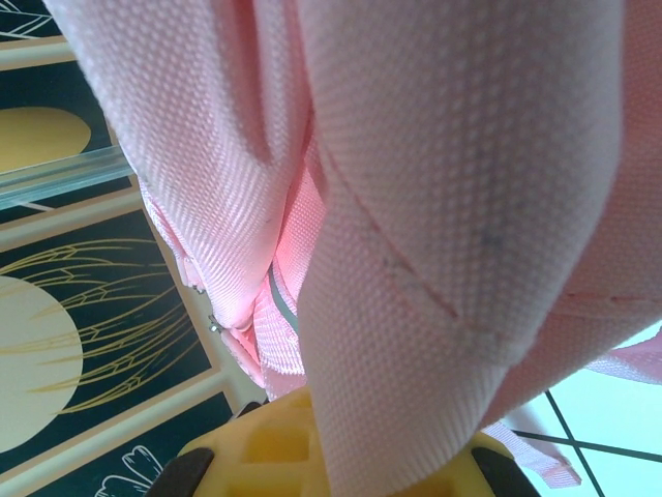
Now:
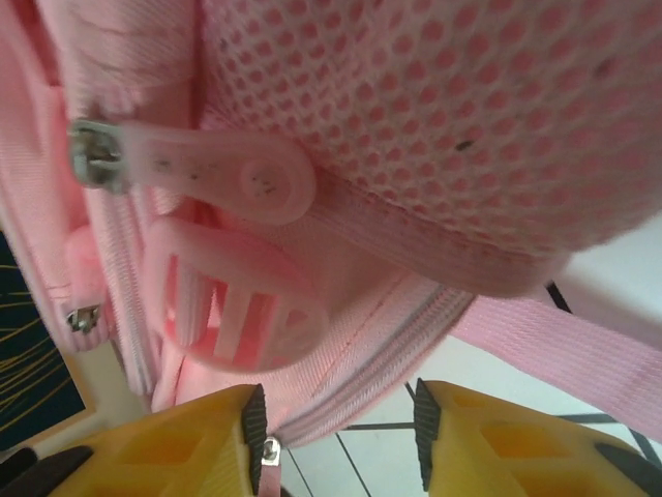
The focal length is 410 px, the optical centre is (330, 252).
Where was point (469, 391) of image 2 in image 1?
on the gripper
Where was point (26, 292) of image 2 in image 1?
[162, 263]
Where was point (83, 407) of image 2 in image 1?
[210, 366]
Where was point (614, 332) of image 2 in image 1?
out of view
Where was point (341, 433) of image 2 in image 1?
hidden
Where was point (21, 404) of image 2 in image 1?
[163, 359]
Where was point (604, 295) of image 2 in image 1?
out of view
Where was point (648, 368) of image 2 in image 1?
out of view
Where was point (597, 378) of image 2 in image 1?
out of view
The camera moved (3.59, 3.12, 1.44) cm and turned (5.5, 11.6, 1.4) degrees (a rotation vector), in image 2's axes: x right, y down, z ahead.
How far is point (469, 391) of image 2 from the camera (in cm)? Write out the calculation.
Same point in image 1: it moves with the camera, so can't triangulate
Depth by eye ~ 8.2 cm
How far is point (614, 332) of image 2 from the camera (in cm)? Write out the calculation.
Same point in image 1: out of view, so can't triangulate
Depth by eye ~ 13.5 cm
